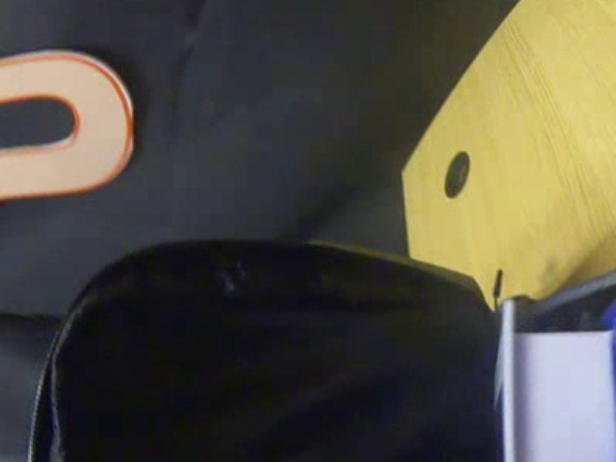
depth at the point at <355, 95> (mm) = 587
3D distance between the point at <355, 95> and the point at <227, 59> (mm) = 165
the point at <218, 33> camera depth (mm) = 495
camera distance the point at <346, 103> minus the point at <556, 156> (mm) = 248
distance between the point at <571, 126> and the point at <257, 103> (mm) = 369
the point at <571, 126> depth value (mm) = 334
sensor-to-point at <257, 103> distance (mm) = 586
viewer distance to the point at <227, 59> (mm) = 527
